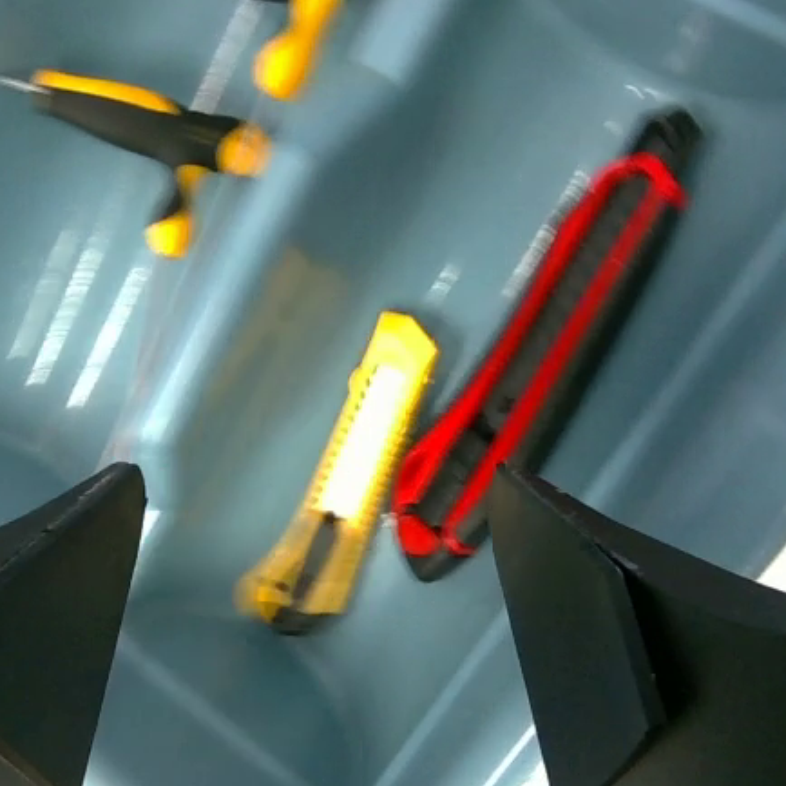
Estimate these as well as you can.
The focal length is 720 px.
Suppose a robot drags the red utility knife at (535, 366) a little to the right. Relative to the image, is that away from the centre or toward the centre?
away from the centre
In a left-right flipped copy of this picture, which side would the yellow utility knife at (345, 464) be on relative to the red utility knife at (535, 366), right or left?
right
